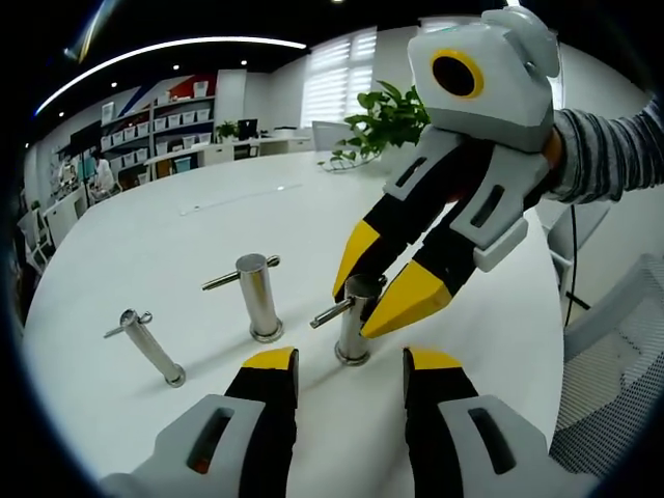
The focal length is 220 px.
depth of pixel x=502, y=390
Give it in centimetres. 11.1cm
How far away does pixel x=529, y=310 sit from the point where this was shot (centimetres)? 18.7cm
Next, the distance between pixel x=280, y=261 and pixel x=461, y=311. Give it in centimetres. 19.5cm
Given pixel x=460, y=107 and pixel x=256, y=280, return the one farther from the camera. pixel x=256, y=280
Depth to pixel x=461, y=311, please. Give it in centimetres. 18.7cm
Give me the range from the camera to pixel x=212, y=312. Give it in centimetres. 15.9cm
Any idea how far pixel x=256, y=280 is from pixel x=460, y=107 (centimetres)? 14.3cm
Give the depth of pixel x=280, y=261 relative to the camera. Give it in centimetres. 23.5cm
